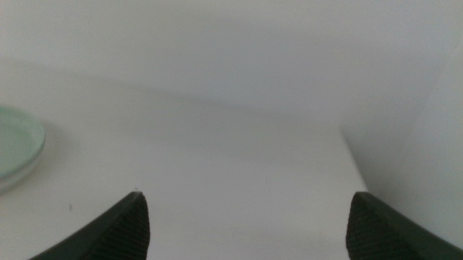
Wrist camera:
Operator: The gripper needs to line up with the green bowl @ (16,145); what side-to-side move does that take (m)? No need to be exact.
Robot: left: 0.27
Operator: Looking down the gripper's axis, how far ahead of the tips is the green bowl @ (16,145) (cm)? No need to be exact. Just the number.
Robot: 27
